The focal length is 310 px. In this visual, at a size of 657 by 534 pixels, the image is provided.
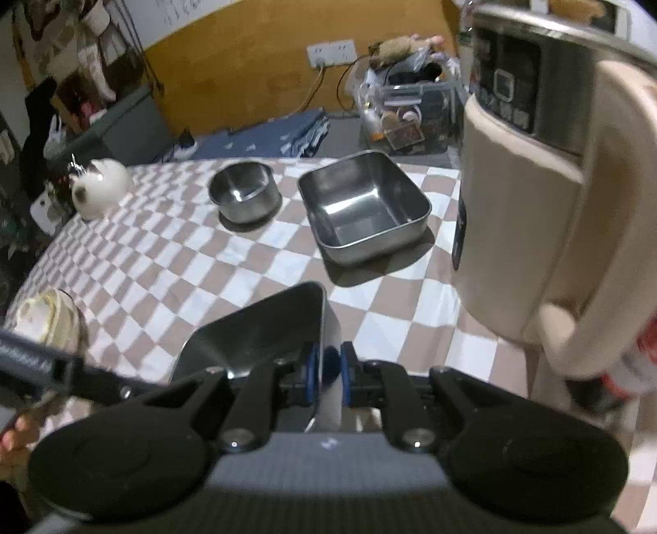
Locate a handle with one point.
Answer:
(626, 205)

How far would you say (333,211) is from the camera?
1.140 feet

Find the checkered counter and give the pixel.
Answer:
(164,255)

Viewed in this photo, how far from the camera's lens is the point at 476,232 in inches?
7.67

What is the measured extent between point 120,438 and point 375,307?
0.228 m

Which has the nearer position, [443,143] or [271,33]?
[443,143]

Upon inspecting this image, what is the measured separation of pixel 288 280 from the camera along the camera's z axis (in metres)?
0.302

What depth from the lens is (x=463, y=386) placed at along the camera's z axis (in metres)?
0.079

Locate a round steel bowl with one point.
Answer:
(242, 195)

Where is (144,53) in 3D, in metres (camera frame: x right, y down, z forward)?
(-0.830, -1.021, 0.879)

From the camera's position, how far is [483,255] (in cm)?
19.6

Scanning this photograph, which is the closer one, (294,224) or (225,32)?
(294,224)

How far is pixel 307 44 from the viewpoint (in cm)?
82.9

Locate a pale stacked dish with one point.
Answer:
[45,321]

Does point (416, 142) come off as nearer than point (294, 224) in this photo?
No

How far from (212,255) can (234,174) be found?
0.429 ft

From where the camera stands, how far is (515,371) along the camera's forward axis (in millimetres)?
194

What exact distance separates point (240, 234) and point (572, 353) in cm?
35.3

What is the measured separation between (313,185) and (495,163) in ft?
0.739

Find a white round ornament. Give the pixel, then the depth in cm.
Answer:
(99, 193), 51.0 cm

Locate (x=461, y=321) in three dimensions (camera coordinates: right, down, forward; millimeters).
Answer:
(106, 31, 232)

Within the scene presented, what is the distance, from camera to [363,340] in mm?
243
